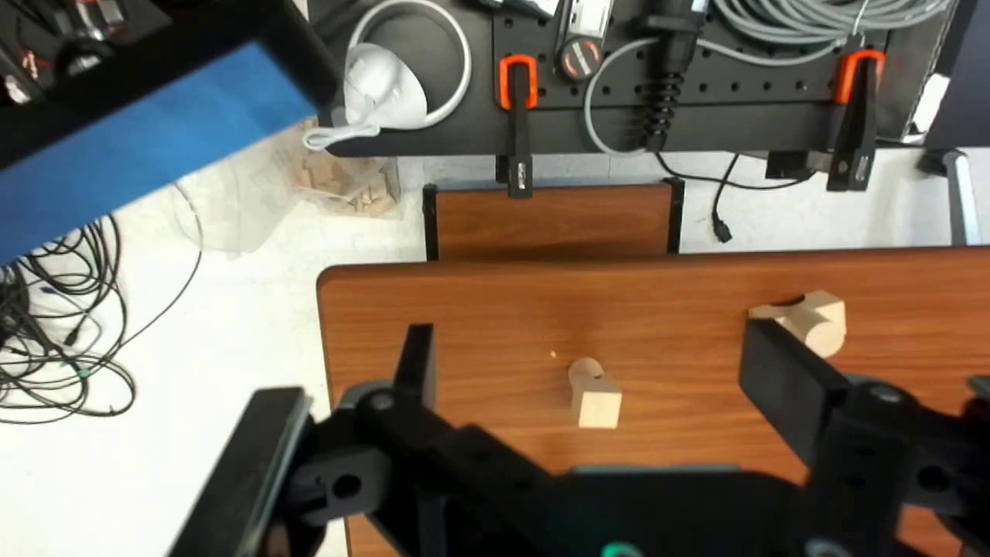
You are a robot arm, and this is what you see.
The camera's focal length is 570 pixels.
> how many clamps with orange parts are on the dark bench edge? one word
two
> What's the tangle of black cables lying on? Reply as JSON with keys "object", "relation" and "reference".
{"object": "tangle of black cables", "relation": "on", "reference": "white floor"}
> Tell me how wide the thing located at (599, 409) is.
Probably around 40 millimeters.
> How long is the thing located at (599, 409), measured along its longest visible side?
I make the thing located at (599, 409) about 60 millimeters.
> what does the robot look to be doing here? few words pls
picking up wooden pieces
